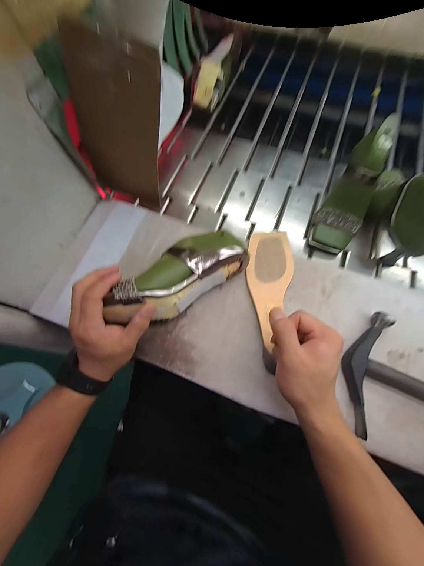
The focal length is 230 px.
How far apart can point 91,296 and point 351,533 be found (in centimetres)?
38.7

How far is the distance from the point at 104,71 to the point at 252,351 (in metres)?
0.426

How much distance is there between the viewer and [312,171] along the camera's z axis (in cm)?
53.8

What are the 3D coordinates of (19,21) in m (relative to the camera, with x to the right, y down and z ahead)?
(-0.204, -0.277, 0.247)

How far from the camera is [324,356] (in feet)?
0.807

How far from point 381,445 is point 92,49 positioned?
61.9cm

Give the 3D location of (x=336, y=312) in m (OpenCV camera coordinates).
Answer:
(0.198, 0.047, 0.368)

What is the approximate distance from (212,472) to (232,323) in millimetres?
313

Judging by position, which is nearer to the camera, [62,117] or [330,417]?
[330,417]

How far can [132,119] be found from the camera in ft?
1.117

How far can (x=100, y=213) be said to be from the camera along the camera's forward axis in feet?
1.464

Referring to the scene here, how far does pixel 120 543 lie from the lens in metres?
0.309

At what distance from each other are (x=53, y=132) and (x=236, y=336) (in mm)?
391

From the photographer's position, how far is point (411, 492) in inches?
25.08

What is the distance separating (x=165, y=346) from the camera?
1.173ft

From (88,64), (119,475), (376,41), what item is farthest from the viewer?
(376,41)

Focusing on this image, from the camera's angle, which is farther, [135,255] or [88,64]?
[135,255]

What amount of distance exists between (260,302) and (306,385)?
0.147 metres

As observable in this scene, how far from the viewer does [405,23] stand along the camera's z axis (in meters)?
0.667

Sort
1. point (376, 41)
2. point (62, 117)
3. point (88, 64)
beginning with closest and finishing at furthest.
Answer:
1. point (88, 64)
2. point (62, 117)
3. point (376, 41)

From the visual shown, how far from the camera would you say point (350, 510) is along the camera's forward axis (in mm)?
246

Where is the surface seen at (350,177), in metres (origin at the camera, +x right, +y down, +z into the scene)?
(0.252, -0.193, 0.425)
